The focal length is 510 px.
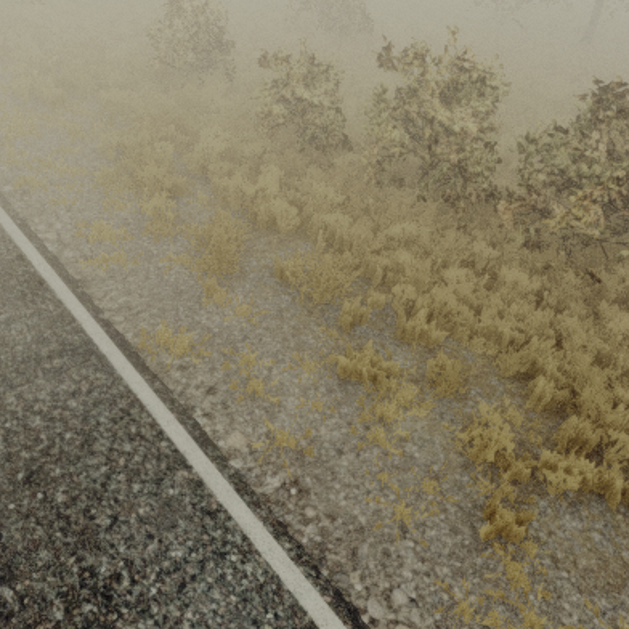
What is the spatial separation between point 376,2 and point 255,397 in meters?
25.4

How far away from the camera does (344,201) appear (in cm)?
959

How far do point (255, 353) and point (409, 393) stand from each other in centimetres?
192

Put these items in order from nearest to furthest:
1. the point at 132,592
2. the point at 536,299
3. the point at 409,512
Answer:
the point at 132,592 → the point at 409,512 → the point at 536,299

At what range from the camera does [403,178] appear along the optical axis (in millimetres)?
10391

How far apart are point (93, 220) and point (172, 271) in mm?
1895

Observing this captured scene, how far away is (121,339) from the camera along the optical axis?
6297 millimetres

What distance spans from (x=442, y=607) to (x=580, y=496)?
6.52 ft

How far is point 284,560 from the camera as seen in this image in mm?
4411

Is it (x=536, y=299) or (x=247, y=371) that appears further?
(x=536, y=299)

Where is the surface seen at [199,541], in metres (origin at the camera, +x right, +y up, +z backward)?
(-0.96, -1.91, -4.45)

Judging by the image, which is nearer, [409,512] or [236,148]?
[409,512]

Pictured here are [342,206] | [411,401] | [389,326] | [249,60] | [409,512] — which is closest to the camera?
[409,512]

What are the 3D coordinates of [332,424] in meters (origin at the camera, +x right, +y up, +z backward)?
(0.22, -1.20, -5.69)

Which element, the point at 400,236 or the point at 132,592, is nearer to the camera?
the point at 132,592

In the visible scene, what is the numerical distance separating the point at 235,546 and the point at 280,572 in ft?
1.44

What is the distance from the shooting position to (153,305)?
692cm

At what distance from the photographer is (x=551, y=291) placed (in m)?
7.79

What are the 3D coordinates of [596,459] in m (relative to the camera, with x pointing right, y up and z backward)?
(3.16, -1.62, -5.65)

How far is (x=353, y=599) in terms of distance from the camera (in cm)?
435

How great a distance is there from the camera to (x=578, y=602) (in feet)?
14.7

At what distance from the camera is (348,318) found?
6.69m

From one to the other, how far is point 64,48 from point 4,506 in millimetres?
13237
